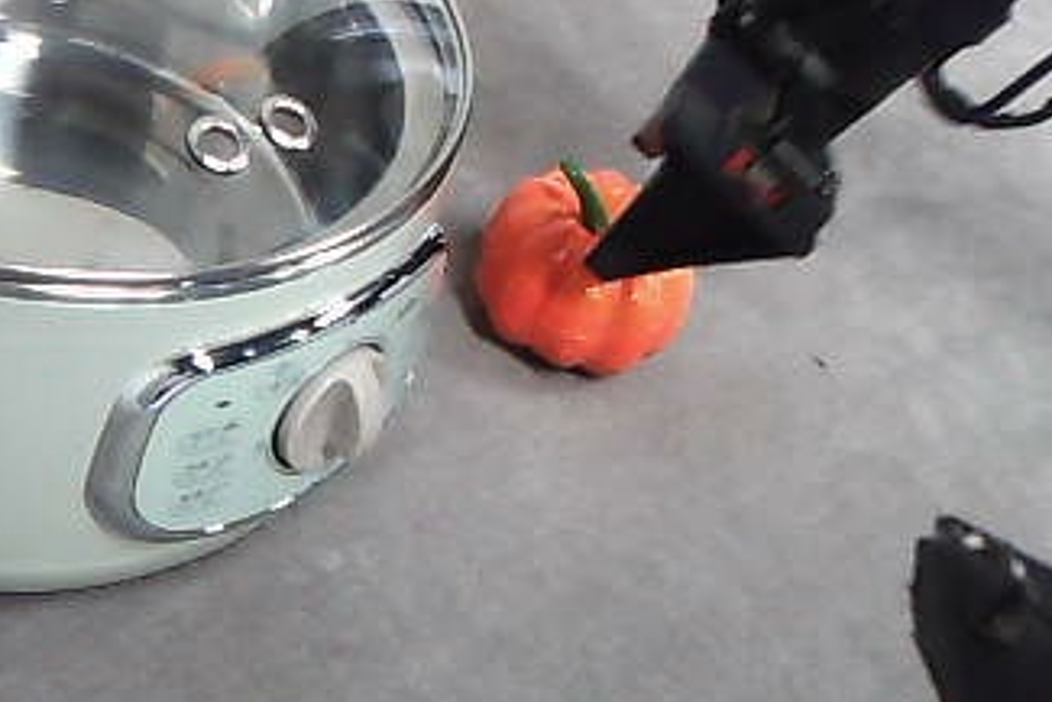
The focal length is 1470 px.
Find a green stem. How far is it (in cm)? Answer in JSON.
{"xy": [593, 211], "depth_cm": 53.1}
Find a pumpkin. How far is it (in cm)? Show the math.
Pixel: (581, 321)
Edge pixels: (518, 185), (633, 361)
Size in the image = sqrt((633 - 518)^2 + (361 - 185)^2) = 210 px
True size: about 7.8 cm
Distance = focal length * true size / size in the image = 1470 * 7.8 / 210 = 54.6 cm
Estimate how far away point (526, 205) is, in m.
0.545
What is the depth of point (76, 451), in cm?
35.7
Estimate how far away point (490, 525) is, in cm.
49.1
